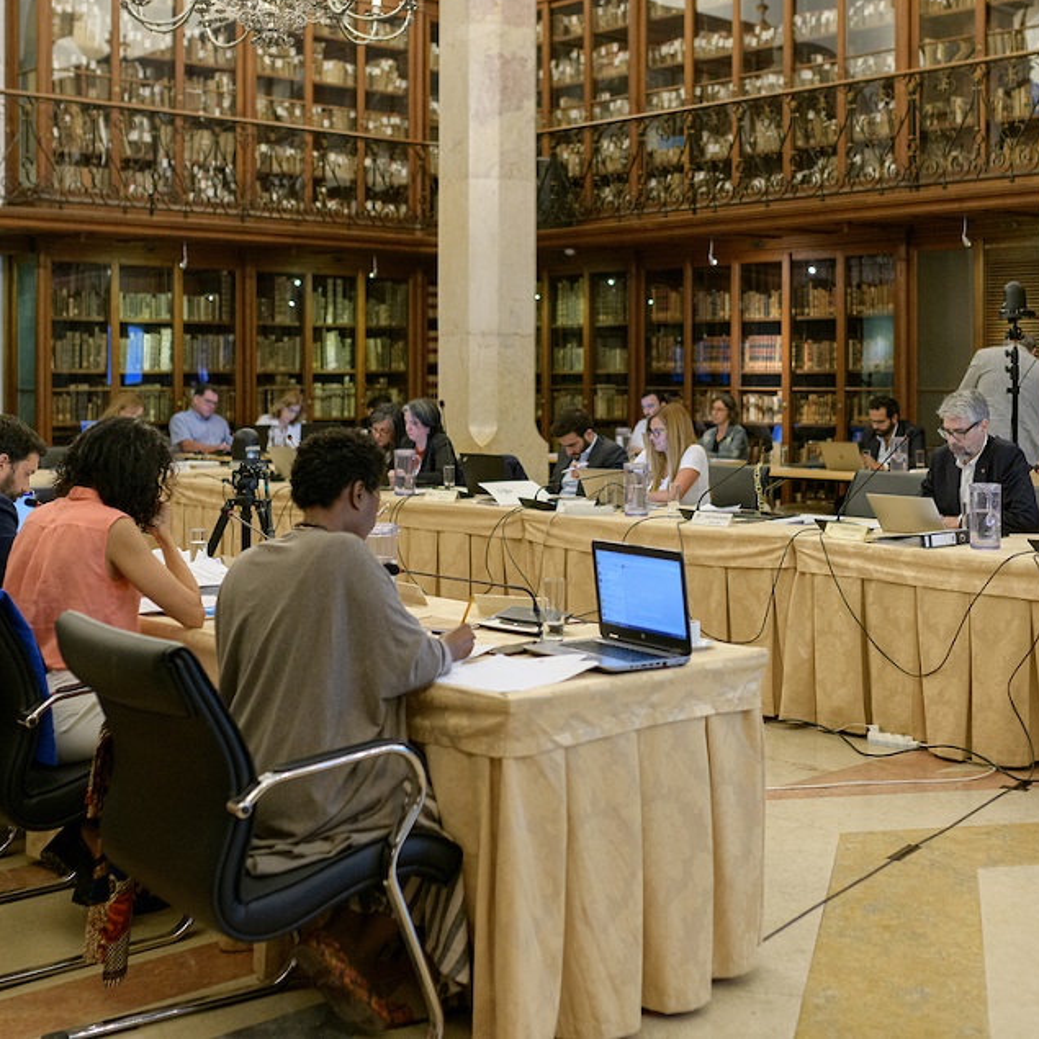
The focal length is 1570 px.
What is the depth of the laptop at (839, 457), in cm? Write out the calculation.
Endpoints: (821, 455), (862, 457)
Actual size ≈ 29.0 cm
Size in the image = √((862 − 821)² + (457 − 455)²) = 41 px
Distance from the camera = focal length × actual size ÷ size in the image = 1570 × 29.0 ÷ 41 = 1110.5 cm
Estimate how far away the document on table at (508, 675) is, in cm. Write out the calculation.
Endpoints: (450, 671), (591, 669)
Actual size ≈ 30.8 cm
Size in the image = √((591 − 450)² + (671 − 669)²) = 141 px
Distance from the camera = focal length × actual size ÷ size in the image = 1570 × 30.8 ÷ 141 = 343.0 cm
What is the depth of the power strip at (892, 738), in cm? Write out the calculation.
Endpoints: (866, 731), (918, 747)
Actual size ≈ 20.5 cm
Size in the image = √((918 − 866)² + (747 − 731)²) = 54 px
Distance from the camera = focal length × actual size ÷ size in the image = 1570 × 20.5 ÷ 54 = 596.0 cm
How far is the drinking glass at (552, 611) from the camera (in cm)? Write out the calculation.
Endpoints: (552, 576), (553, 638)
Actual size ≈ 15.9 cm
Size in the image = √((553 − 552)² + (638 − 576)²) = 62 px
Distance from the camera = focal length × actual size ÷ size in the image = 1570 × 15.9 ÷ 62 = 402.6 cm
